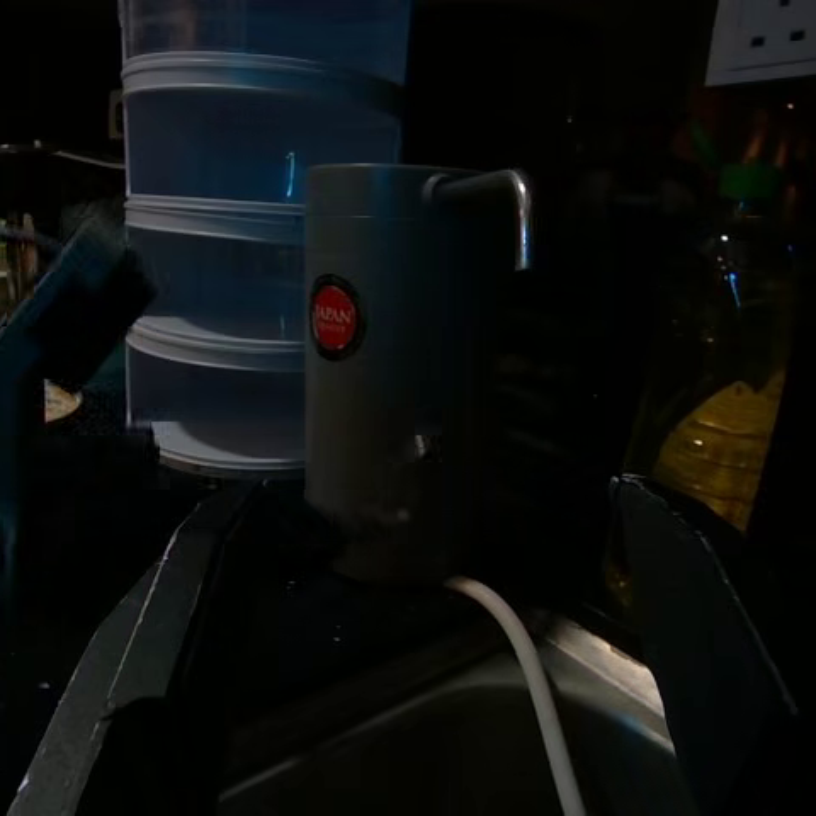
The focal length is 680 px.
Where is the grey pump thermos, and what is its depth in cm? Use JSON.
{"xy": [388, 400], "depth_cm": 38.0}
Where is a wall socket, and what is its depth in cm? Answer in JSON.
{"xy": [769, 39], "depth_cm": 38.4}
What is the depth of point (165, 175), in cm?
51.3
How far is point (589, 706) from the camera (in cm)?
36.9
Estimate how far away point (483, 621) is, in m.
0.407
